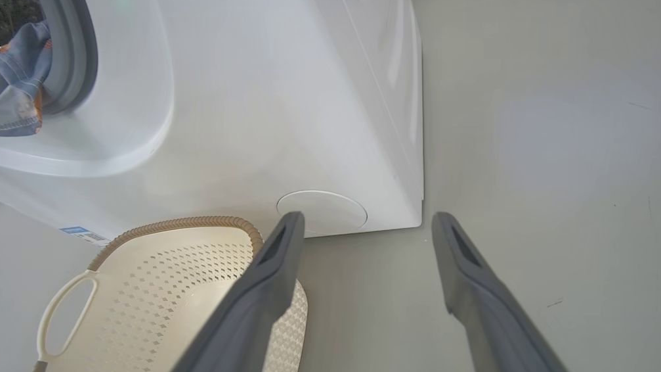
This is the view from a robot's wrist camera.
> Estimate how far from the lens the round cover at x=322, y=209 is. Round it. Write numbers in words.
thirty-five centimetres
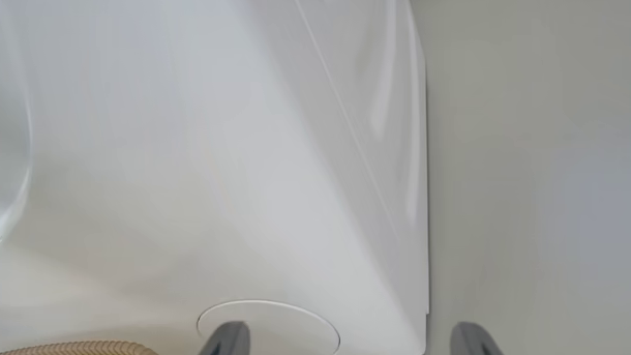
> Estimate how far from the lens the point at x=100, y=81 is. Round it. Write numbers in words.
twenty-one centimetres
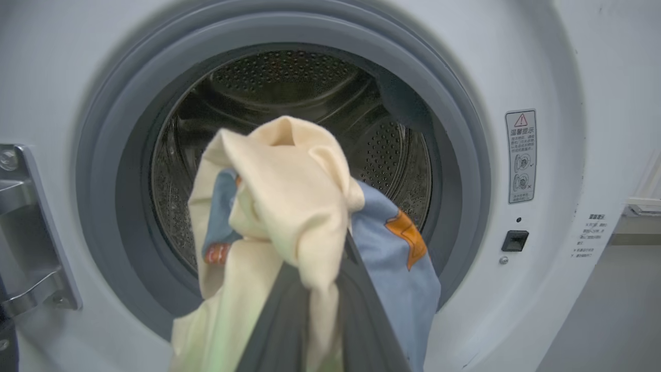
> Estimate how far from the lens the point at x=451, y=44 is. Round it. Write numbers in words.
sixteen centimetres
